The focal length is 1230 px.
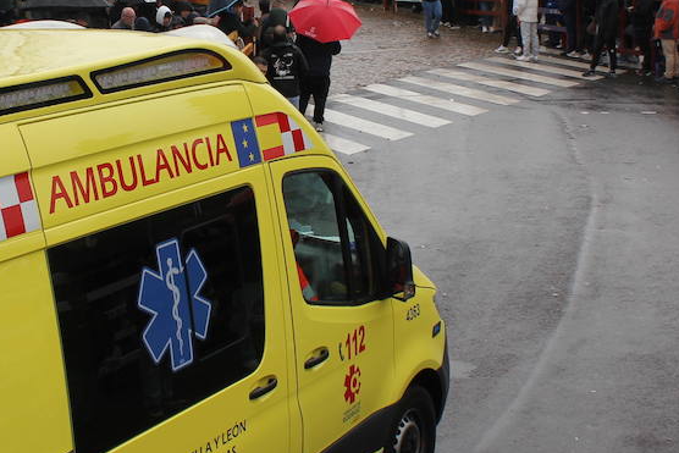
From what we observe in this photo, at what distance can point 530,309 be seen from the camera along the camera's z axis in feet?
32.7

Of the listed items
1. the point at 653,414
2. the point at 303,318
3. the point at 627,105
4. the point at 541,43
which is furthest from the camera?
the point at 541,43

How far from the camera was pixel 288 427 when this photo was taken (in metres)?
5.18

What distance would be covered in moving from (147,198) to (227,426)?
1017mm

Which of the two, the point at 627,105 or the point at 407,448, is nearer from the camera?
the point at 407,448

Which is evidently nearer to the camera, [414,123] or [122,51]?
[122,51]

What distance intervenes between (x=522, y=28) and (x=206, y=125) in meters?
19.0

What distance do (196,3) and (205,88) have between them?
17.7 meters

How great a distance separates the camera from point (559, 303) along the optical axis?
33.2ft

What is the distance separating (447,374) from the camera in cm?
675

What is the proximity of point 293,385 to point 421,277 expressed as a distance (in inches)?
63.6

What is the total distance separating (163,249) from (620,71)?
739 inches

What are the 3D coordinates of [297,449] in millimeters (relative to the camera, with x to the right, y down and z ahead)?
(-186, 940, 5302)

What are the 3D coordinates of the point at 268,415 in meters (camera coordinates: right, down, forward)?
(-0.29, 0.76, 5.02)

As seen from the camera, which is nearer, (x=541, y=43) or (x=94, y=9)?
(x=94, y=9)

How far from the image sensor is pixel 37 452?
3.78 meters

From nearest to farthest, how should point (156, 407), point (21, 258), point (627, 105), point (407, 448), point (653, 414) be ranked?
point (21, 258) < point (156, 407) < point (407, 448) < point (653, 414) < point (627, 105)

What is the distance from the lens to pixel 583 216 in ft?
42.0

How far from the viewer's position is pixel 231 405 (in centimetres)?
476

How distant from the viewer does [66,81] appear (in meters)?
4.10

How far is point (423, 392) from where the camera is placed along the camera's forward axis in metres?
6.51

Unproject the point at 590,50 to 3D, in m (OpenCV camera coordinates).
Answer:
(4.64, -3.29, 23.17)

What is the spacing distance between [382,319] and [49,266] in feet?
7.98
